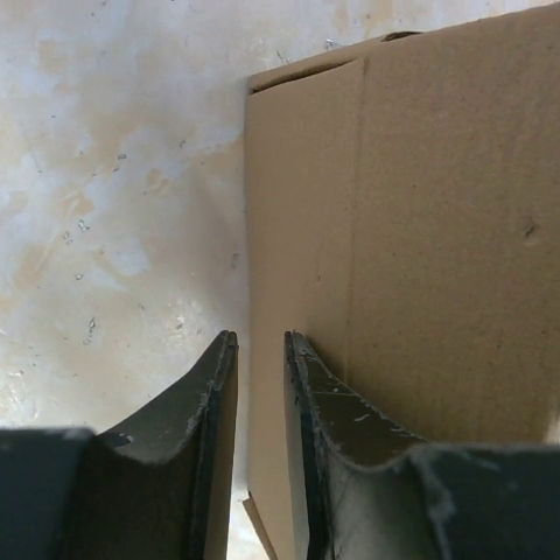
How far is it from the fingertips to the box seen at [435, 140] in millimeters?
80 millimetres
